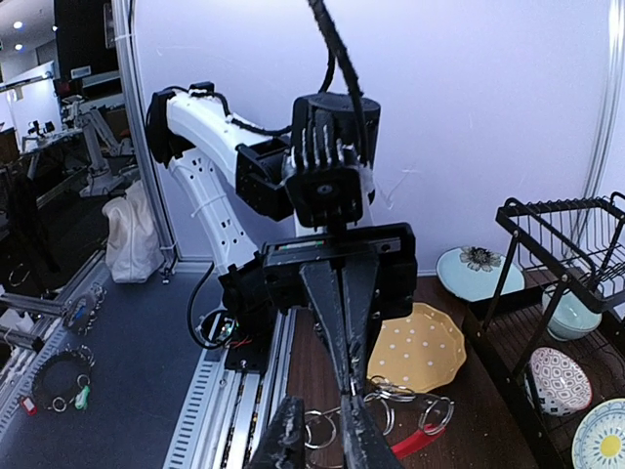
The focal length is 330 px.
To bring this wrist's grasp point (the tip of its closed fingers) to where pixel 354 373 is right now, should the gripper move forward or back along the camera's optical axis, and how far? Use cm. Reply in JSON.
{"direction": "forward", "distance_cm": 6.2}

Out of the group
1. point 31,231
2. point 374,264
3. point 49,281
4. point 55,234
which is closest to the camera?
point 374,264

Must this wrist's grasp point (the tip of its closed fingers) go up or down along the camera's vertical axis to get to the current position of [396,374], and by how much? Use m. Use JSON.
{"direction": "down", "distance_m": 0.162}

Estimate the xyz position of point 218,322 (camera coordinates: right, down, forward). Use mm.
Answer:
(-184, 170, 585)

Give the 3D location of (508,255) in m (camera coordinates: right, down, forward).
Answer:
(0.247, 0.031, 0.380)

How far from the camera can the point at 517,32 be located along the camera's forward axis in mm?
471

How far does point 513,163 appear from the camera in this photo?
24.04 inches

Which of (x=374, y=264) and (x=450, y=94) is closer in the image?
(x=374, y=264)

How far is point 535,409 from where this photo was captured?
1.033 ft

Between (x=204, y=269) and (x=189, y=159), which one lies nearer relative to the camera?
(x=189, y=159)

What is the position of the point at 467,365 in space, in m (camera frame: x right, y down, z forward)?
(0.242, 0.216, 0.468)

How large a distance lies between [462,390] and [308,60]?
0.602m

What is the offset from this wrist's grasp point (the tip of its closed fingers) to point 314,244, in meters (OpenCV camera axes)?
(-0.003, -0.047, 0.115)

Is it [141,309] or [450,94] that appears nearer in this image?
[450,94]

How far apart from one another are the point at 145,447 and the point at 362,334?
0.417 metres

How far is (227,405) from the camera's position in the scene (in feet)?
1.420

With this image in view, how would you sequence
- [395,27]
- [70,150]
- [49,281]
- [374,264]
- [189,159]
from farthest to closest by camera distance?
1. [70,150]
2. [49,281]
3. [395,27]
4. [189,159]
5. [374,264]

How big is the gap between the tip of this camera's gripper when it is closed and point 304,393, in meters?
0.407

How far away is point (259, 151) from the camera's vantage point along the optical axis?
0.322 m

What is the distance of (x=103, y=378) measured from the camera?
1.493 ft

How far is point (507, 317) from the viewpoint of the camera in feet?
1.743

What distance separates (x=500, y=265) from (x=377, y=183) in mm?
339

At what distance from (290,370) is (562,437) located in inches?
16.95

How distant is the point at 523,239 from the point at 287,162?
0.339m

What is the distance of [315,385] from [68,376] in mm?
452

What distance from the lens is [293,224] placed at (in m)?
0.708

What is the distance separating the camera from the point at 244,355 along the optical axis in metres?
0.509
